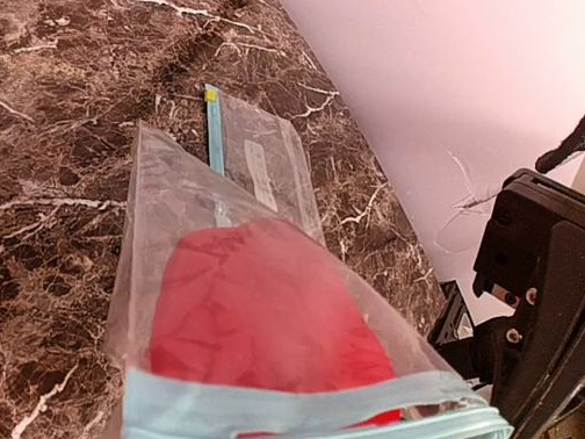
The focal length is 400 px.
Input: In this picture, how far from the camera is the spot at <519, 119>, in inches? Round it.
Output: 23 in
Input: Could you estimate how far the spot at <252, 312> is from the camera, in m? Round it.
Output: 0.10 m
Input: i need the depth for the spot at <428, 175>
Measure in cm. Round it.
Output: 70 cm
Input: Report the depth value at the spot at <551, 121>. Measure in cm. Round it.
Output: 55 cm
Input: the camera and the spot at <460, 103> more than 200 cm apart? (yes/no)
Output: no
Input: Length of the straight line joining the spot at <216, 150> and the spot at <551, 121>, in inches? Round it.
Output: 21 in
